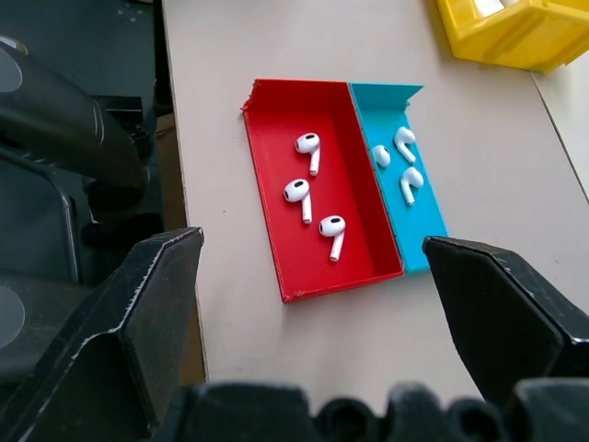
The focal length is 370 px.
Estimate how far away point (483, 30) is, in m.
0.330
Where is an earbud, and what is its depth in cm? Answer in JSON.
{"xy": [332, 226], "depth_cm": 24.4}
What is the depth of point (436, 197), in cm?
29.8
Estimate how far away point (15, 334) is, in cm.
29.3
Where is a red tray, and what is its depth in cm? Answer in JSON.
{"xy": [282, 110], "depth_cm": 27.4}
